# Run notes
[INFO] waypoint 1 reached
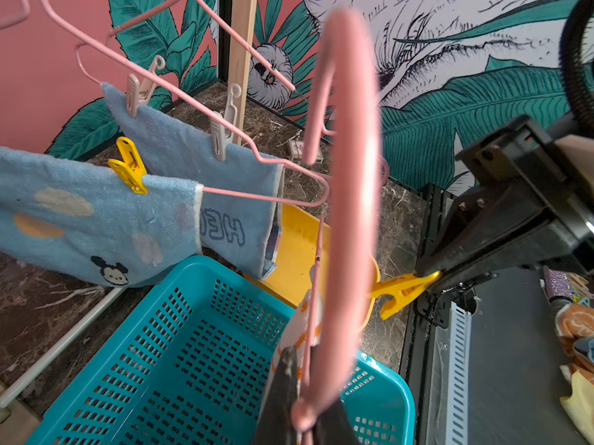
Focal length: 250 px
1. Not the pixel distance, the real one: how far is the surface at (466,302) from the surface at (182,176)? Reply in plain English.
The distance of the surface at (466,302) from the surface at (182,176) is about 23.9in.
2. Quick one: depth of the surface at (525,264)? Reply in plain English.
The camera's distance to the surface at (525,264) comes out to 5.8in.
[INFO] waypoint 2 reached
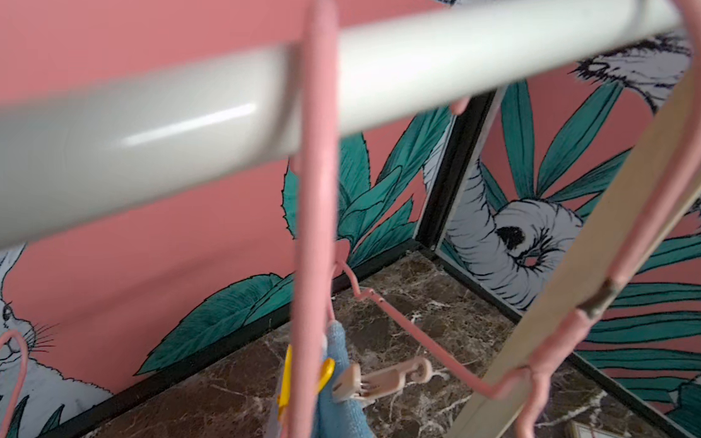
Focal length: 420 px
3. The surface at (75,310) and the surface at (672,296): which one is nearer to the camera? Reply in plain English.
Checking the surface at (75,310) against the surface at (672,296), the one with less depth is the surface at (75,310).
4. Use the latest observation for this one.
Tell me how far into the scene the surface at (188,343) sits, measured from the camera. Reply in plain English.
The distance from the camera to the surface at (188,343) is 20.8in.
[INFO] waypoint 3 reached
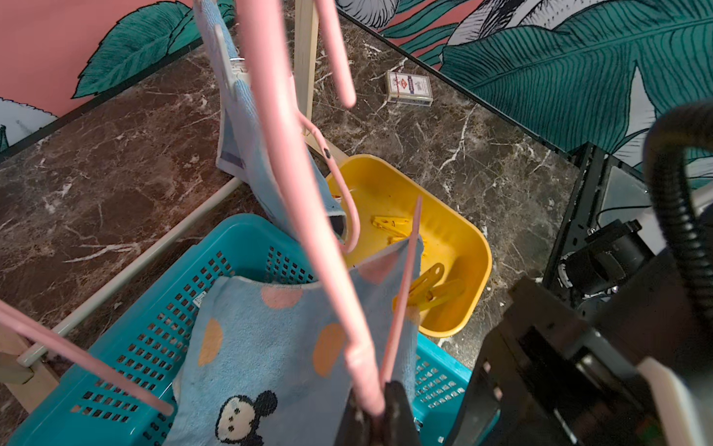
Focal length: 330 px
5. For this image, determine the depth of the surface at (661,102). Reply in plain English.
The surface at (661,102) lies at roughly 21.6in from the camera.
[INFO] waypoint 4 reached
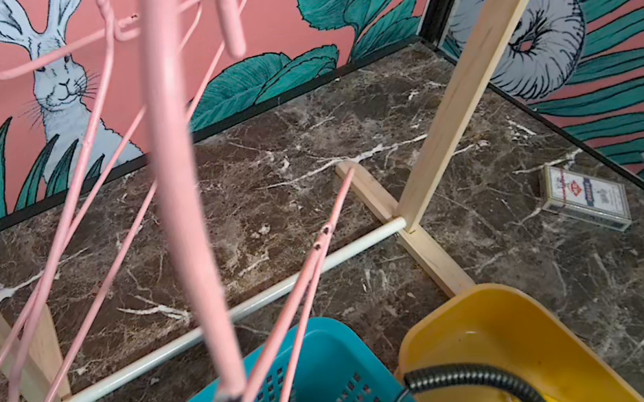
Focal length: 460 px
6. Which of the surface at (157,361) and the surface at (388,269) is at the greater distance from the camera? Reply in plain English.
Between the surface at (388,269) and the surface at (157,361), the one that lies farther from the camera is the surface at (388,269).
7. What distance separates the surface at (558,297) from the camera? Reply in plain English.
The surface at (558,297) appears at a camera distance of 23.0in.
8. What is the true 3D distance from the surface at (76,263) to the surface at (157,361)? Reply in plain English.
The distance from the surface at (76,263) to the surface at (157,361) is 6.4in.
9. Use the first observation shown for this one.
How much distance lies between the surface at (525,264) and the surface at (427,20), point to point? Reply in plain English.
Measured point to point, the surface at (525,264) and the surface at (427,20) are 23.3in apart.
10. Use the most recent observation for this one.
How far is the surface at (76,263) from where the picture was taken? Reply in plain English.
The surface at (76,263) has a depth from the camera of 19.4in.
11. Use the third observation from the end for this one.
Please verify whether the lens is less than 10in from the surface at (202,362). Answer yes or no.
no
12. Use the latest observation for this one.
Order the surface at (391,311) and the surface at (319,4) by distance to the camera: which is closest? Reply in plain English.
The surface at (391,311) and the surface at (319,4) differ in depth, and the closer of them is the surface at (391,311).
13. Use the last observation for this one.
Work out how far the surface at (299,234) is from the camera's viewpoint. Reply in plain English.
The camera's distance to the surface at (299,234) comes out to 22.4in.
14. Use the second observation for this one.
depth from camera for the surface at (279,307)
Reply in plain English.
The range from the camera to the surface at (279,307) is 24.9in.
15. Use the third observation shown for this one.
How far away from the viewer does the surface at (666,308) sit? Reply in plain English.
Relative to the camera, the surface at (666,308) sits at a depth of 4.2in.
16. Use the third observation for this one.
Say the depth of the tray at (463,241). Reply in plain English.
Looking through the camera, the tray at (463,241) is about 18.5in away.
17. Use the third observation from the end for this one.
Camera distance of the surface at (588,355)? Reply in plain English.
The estimated depth of the surface at (588,355) from the camera is 27.7in.
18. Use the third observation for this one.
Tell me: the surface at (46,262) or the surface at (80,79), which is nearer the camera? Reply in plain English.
Of the surface at (46,262) and the surface at (80,79), the shallower in depth is the surface at (46,262).
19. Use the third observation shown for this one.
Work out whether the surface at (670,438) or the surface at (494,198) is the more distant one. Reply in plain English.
Seen from the camera, of the surface at (670,438) and the surface at (494,198) the further one is the surface at (494,198).
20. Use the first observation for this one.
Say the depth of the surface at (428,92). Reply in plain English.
The surface at (428,92) appears at a camera distance of 23.8in.
